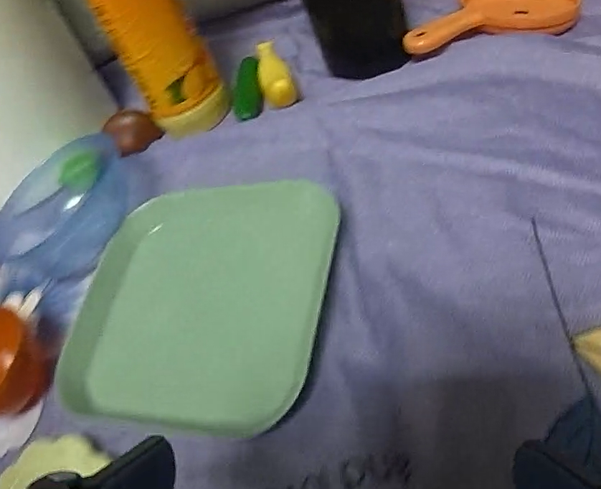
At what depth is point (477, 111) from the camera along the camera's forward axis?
0.970 feet

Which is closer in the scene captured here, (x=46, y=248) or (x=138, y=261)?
(x=46, y=248)

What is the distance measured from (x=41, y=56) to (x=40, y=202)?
4.39 inches

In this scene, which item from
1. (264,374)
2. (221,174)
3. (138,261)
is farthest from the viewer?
(221,174)

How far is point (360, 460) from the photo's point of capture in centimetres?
19.2

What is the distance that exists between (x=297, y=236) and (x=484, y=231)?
0.310ft

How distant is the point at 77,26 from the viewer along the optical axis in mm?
434

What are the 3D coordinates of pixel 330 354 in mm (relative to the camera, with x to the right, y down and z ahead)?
(13, 48, 228)

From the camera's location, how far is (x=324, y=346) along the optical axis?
23.3cm

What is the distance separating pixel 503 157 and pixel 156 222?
20.6 cm

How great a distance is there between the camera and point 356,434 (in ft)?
0.658

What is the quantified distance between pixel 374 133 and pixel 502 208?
9.7 centimetres

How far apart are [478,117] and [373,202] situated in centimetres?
8.4

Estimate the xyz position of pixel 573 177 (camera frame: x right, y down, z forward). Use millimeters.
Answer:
(137, -38, 244)

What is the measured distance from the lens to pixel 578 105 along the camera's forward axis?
274mm

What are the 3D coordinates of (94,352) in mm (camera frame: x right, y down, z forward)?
(-115, 57, 275)

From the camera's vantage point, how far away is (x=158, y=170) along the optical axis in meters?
0.361

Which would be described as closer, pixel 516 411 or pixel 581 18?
pixel 516 411

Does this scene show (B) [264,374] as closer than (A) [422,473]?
No

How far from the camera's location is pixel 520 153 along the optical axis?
0.265 meters

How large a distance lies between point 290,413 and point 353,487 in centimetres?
4.4

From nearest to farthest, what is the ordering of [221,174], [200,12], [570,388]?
1. [570,388]
2. [221,174]
3. [200,12]

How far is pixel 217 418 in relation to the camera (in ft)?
0.740
